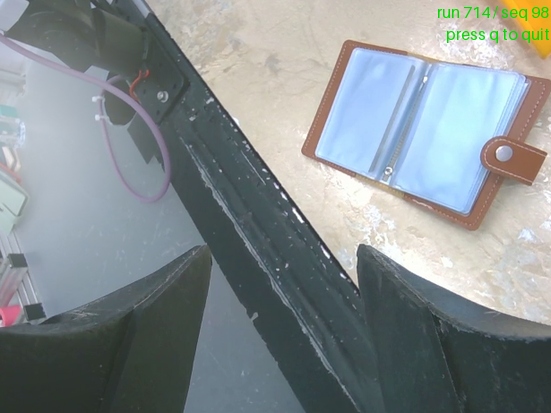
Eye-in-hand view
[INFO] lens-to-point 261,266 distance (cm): 34.2
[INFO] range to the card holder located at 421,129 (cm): 25.3
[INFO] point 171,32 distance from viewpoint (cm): 42.6
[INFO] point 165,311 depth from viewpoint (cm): 9.5
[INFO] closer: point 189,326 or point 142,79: point 189,326
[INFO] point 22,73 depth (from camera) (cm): 65.0
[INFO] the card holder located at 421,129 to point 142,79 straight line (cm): 34.2
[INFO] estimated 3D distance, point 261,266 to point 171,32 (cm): 30.1
